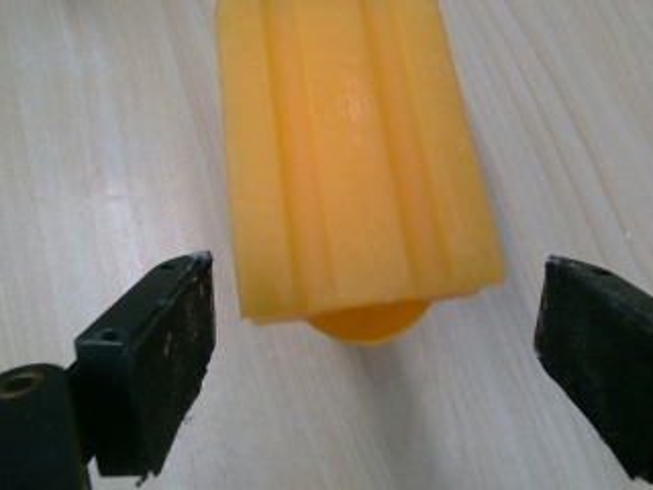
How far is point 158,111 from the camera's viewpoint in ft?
0.739

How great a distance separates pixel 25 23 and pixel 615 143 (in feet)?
1.036

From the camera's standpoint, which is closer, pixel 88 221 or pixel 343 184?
pixel 343 184

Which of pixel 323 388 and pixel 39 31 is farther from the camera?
pixel 39 31

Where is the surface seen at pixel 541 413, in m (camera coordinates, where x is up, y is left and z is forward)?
(-0.073, -0.093, 0.189)

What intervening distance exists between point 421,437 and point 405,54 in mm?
150

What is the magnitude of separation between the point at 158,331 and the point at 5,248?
183 mm

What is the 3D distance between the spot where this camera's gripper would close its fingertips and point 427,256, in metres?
0.019

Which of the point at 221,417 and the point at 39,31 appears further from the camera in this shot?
the point at 39,31

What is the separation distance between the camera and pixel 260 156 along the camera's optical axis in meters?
0.129

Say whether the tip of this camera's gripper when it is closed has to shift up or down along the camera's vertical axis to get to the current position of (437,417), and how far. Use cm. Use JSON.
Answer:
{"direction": "down", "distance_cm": 6.7}

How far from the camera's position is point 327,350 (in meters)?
0.196

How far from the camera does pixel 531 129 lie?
0.222m

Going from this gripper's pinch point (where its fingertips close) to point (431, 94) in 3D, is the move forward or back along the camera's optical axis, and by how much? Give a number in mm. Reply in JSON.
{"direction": "forward", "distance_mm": 19}

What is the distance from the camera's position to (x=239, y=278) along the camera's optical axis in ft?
0.401

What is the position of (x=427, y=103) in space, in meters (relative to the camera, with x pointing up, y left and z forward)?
(0.042, -0.030, 0.131)

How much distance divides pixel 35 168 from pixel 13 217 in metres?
0.026

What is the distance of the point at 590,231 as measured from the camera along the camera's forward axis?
20.9 centimetres

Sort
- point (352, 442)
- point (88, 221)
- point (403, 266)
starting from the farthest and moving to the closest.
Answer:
point (88, 221) > point (352, 442) > point (403, 266)

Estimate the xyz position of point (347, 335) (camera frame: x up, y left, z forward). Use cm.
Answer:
(-2.9, -0.7, 13.9)

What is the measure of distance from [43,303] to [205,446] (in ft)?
0.319

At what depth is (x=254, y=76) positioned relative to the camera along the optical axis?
0.135 metres

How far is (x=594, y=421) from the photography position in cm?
7.9

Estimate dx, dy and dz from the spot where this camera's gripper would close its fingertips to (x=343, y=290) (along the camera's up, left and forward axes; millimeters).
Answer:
(-6, 6, 6)

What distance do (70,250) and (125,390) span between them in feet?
0.554

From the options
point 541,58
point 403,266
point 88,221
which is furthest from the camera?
point 541,58

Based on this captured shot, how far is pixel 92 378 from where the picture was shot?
0.211ft
